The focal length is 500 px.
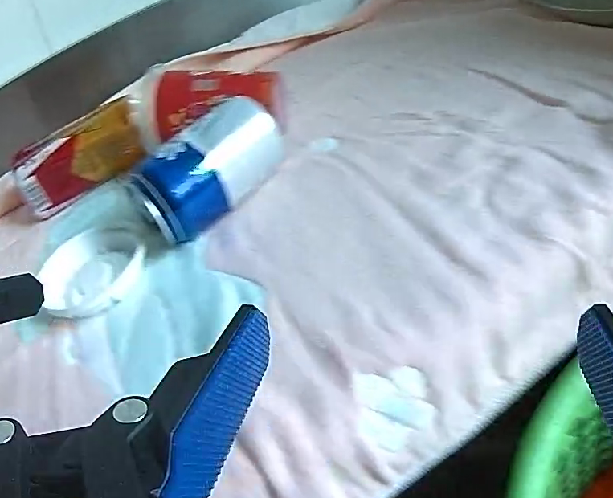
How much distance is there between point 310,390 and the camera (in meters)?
0.228

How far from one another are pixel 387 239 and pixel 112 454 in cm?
23.1

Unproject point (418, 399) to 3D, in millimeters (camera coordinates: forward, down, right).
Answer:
(222, 72, 50)

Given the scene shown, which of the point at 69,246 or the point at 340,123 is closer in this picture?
the point at 69,246

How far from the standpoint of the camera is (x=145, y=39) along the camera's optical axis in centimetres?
55.3

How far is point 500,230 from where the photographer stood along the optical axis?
0.855 ft

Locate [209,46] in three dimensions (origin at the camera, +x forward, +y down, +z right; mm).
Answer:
(587, -250, -133)

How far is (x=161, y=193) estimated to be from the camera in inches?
12.35

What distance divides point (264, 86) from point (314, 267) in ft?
0.576

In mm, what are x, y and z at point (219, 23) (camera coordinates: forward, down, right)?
(579, -279, -121)

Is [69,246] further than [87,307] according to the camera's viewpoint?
Yes

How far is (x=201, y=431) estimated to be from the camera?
0.290 feet

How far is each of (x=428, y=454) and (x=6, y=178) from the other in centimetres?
54.8

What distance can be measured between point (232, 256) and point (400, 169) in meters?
0.128

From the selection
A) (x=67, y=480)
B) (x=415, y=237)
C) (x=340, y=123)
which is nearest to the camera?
(x=67, y=480)

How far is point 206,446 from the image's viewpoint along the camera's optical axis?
8.9 centimetres

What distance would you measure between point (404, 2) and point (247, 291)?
0.490 metres

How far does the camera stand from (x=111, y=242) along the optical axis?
14.73 inches

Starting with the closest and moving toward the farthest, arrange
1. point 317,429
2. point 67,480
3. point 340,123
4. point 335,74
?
point 67,480, point 317,429, point 340,123, point 335,74

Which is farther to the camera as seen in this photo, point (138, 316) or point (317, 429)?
point (138, 316)

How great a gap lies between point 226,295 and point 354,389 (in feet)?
0.352

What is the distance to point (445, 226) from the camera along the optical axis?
0.277 metres

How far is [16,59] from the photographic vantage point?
20.02 inches
